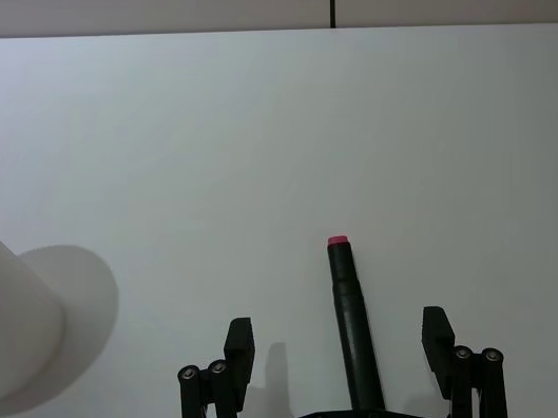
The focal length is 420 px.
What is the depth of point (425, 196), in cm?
29.2
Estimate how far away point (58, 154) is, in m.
0.322
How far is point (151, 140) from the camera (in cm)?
32.6
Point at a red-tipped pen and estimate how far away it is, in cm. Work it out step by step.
Pixel: (343, 278)
Edge pixels: (339, 326), (368, 321)
Size in the image = √((368 - 339)² + (326 - 321)²) = 29 px
Real size ≈ 1.6 cm
Distance = focal length × real size / size in the image = 420 × 1.6 / 29 = 23.2 cm
